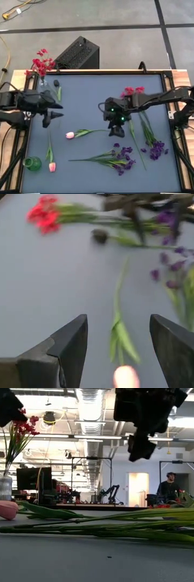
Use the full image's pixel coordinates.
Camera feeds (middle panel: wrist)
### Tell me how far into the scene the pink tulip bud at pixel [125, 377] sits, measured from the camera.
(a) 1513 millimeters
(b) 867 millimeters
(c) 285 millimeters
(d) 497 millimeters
(c) 285 millimeters

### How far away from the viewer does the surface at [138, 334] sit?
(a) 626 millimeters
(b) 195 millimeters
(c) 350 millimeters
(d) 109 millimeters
(c) 350 millimeters

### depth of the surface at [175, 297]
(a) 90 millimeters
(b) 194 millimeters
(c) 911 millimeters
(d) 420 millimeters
(d) 420 millimeters

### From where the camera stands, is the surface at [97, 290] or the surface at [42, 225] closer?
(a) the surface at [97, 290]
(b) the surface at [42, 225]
(a) the surface at [97, 290]

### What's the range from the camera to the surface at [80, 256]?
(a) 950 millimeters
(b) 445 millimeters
(b) 445 millimeters

